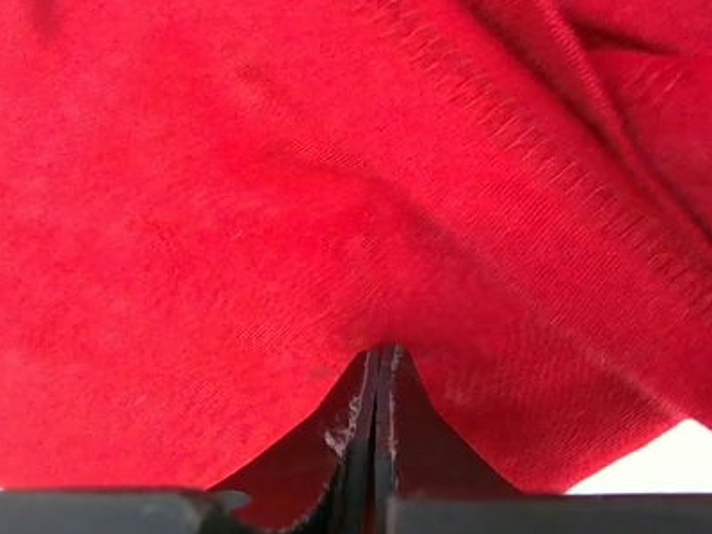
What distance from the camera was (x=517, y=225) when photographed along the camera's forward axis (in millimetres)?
120

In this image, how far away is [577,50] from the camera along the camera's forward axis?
110mm

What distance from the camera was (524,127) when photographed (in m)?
0.114

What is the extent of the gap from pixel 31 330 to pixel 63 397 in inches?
0.68

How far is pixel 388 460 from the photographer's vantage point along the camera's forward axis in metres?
0.088

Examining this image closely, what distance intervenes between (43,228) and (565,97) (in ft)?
0.367

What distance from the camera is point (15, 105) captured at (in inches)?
5.79

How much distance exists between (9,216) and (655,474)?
162 millimetres

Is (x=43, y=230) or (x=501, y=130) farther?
(x=43, y=230)

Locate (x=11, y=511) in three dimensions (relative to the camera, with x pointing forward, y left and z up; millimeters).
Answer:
(35, 17, -12)

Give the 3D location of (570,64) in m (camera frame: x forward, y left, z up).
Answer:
(0.111, -0.035, 0.033)

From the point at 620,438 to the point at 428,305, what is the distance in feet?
0.161

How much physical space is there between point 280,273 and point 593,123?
0.068m

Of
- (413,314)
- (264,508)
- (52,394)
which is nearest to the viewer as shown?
(264,508)

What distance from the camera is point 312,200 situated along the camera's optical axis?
140 mm

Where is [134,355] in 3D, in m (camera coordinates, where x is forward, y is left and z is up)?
(0.161, 0.049, -0.020)

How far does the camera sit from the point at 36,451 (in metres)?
0.173

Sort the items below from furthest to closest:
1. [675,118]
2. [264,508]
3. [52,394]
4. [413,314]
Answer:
[52,394], [413,314], [675,118], [264,508]

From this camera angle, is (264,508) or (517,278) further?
(517,278)

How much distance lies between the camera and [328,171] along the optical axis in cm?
13.6

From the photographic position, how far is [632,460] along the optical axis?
0.553 ft

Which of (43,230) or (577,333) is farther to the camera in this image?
(43,230)

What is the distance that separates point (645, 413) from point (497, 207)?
2.20 inches
